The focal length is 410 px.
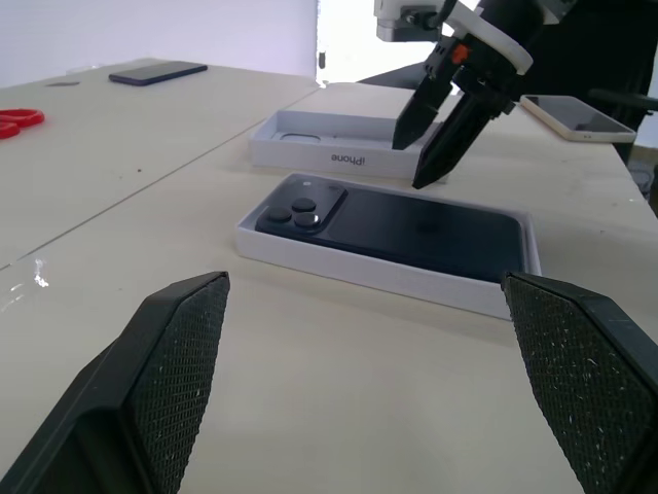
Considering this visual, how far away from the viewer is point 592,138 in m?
0.48

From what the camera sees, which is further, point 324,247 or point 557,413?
point 324,247

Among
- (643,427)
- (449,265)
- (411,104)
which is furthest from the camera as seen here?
(411,104)

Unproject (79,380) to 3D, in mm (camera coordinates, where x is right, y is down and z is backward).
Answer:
(-39, 20, -62)

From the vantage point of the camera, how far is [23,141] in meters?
0.41

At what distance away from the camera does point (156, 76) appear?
614 mm

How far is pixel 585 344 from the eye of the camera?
0.231 ft

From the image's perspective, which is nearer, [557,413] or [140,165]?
[557,413]

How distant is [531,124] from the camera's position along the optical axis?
55.4cm

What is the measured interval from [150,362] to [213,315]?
31 mm

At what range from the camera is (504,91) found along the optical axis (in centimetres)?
25.9

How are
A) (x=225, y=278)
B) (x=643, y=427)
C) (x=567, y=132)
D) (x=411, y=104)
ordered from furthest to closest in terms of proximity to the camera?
(x=567, y=132), (x=411, y=104), (x=225, y=278), (x=643, y=427)

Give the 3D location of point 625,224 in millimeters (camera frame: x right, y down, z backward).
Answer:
(235, -19, -318)

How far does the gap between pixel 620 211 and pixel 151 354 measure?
15.40 inches

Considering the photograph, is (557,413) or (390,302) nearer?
(557,413)

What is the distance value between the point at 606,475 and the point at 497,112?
0.25 m

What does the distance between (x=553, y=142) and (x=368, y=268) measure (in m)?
0.39

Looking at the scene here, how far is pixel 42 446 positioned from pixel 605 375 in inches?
3.29

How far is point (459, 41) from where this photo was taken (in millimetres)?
253

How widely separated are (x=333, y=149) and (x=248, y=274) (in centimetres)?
15.6

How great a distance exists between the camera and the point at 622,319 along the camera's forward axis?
0.230ft

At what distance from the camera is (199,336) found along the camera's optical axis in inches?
3.23

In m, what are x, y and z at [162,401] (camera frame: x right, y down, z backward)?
(-0.027, 0.025, -0.065)
